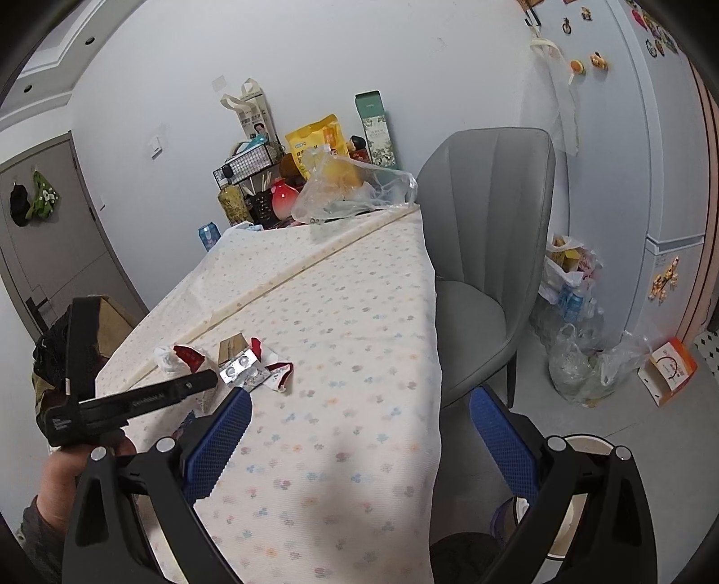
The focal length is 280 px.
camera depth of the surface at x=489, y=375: 0.570 metres.
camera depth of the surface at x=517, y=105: 0.712 metres.
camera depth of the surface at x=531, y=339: 1.062 metres.
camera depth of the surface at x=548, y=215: 0.415 metres.
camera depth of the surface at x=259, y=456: 0.193 metres.
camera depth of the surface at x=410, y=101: 0.789 metres.
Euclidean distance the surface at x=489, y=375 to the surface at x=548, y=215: 0.370 metres.
